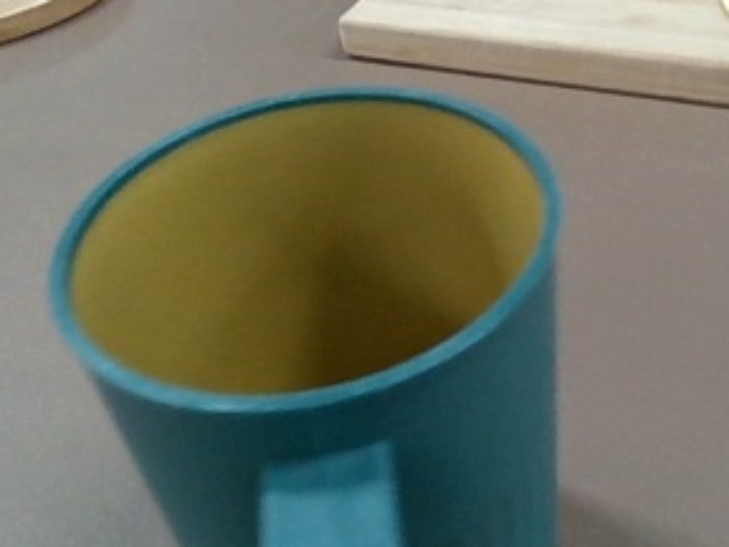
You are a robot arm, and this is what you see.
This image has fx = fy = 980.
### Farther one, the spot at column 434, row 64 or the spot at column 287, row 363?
spot at column 434, row 64

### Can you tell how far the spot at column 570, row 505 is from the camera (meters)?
0.223

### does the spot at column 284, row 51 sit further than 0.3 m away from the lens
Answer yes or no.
Yes

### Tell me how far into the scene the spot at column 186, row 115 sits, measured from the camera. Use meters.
0.400

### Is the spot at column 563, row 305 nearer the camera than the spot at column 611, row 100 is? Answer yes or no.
Yes

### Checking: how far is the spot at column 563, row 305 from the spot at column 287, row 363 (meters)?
0.094

